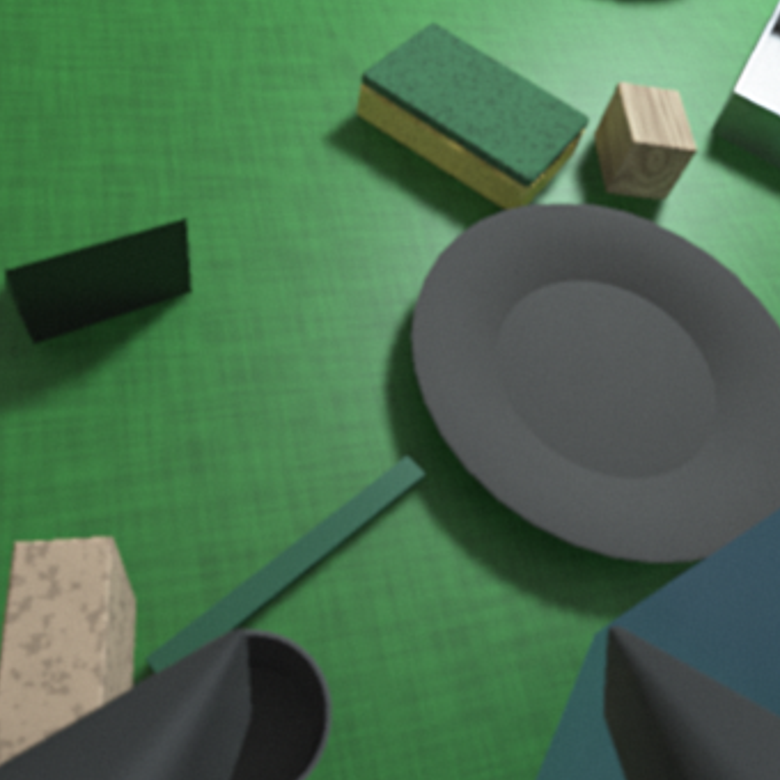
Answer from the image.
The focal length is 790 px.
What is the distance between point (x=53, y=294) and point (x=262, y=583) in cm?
13.0cm
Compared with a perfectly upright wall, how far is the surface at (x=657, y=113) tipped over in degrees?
90 deg
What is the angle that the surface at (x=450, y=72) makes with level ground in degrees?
0 deg
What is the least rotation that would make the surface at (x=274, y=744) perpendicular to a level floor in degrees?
90 deg
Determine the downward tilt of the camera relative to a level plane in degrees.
58 deg
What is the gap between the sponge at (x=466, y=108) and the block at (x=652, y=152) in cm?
1.5cm
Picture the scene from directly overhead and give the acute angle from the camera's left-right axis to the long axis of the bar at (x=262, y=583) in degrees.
42 deg
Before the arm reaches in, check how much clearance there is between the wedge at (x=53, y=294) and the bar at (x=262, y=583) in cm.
11.4cm
